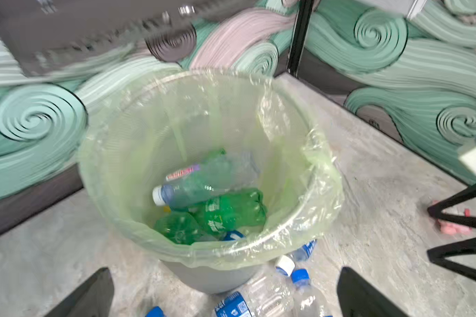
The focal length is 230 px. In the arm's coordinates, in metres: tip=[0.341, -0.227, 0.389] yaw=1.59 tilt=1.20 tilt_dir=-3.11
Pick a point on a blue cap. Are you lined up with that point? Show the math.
Blue cap: at (155, 316)
Going straight down, the gripper lands: below the image
Gap right in the image ≈ -0.116 m
Gap up in the image ≈ 0.035 m
Image right, in the arm's axes = (cos(yaw), sin(yaw)) = (cos(1.59), sin(1.59)) = (-0.019, 1.000)
Image up, in the arm's axes = (-sin(yaw), cos(yaw)) = (-1.000, -0.019)
Move = gap right × image right + gap up × image up = -0.116 × (-0.019, 1.000) + 0.035 × (-1.000, -0.019) = (-0.033, -0.117) m
New position = tip + move = (0.341, -0.227) + (-0.033, -0.117) = (0.308, -0.344) m
Distance to move = √((-0.033)² + (-0.117)²) = 0.122 m
Lined up (within 0.02 m)? 0.122 ≥ 0.02, so no
